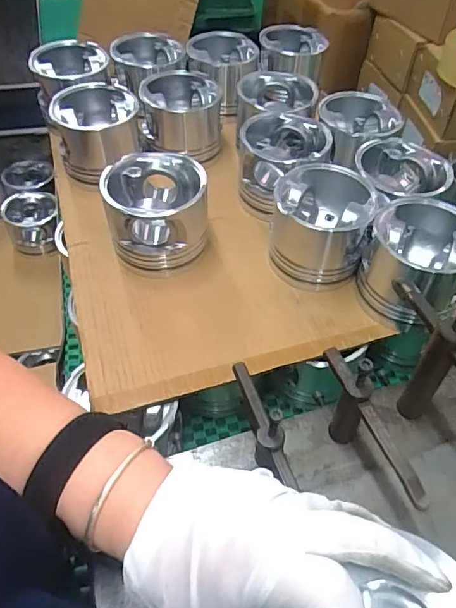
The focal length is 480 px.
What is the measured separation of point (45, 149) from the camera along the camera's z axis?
110.3cm

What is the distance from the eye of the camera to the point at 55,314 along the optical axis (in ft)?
3.503

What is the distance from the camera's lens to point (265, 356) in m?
0.493

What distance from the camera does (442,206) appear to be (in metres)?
0.500

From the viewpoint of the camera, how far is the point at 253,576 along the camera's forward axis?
0.742ft

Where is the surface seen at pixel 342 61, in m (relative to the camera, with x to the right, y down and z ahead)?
(0.252, -0.533, 1.014)

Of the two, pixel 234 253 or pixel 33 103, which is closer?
pixel 234 253

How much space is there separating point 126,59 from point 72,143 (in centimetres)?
21.5

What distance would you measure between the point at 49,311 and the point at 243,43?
0.681 metres

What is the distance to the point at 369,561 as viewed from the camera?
232 mm

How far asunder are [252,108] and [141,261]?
0.258 m

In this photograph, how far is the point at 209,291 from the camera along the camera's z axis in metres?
0.558

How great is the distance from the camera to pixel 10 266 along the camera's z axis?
3.571ft

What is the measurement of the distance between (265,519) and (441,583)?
8.7cm

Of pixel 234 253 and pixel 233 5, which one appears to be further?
pixel 233 5

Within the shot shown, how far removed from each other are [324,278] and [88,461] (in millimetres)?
344

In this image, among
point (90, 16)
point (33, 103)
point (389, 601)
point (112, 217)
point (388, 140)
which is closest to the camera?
point (389, 601)

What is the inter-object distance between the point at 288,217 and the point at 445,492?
0.958 ft

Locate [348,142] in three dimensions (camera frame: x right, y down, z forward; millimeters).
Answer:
(155, -208, 597)

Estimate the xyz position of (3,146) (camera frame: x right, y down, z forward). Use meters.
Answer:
(-0.517, -0.366, 1.111)

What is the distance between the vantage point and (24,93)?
1186 mm

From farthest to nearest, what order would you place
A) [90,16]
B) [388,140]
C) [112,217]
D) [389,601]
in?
1. [90,16]
2. [388,140]
3. [112,217]
4. [389,601]

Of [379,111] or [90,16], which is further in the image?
[90,16]
